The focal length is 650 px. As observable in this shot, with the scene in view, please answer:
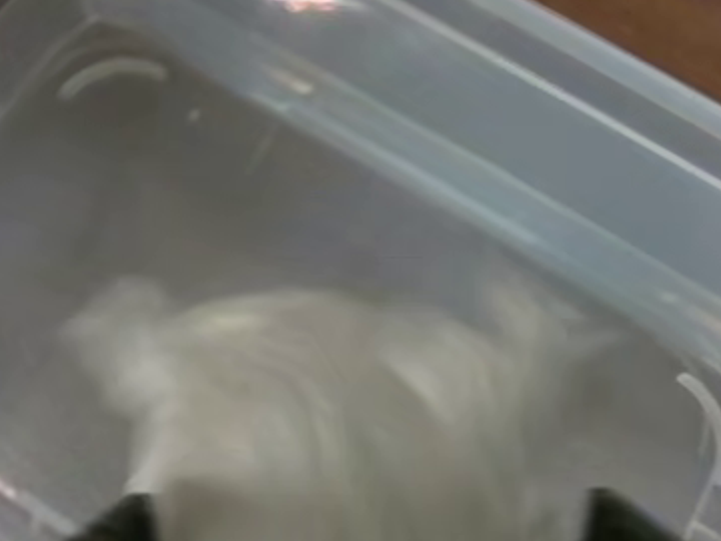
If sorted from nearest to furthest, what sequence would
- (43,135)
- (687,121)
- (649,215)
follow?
(687,121) < (649,215) < (43,135)

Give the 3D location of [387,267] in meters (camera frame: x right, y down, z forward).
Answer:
(0.010, -0.001, 0.232)

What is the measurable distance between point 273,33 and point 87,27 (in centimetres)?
8.3

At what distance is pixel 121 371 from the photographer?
0.22 m

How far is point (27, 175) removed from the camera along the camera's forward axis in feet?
0.79

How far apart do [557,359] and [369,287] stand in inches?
2.77

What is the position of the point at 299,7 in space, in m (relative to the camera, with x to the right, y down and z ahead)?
(-0.018, -0.077, 0.194)

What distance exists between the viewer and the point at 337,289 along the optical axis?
230mm

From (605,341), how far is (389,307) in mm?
77

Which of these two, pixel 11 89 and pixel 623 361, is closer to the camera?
pixel 623 361

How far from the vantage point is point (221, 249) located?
23.5 cm

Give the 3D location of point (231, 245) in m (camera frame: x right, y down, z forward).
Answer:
(-0.046, -0.009, 0.235)

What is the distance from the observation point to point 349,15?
180mm

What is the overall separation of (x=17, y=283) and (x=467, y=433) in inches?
6.49

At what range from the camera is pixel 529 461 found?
0.21 meters

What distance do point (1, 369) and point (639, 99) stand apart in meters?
0.21

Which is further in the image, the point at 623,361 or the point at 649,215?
the point at 623,361

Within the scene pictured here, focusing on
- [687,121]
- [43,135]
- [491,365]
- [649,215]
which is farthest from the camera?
[43,135]

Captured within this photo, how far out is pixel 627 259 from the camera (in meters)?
0.22

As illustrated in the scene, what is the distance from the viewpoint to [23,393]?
222 millimetres

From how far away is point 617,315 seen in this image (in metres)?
0.23

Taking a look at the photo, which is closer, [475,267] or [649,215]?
[649,215]

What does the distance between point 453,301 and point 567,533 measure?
0.280ft
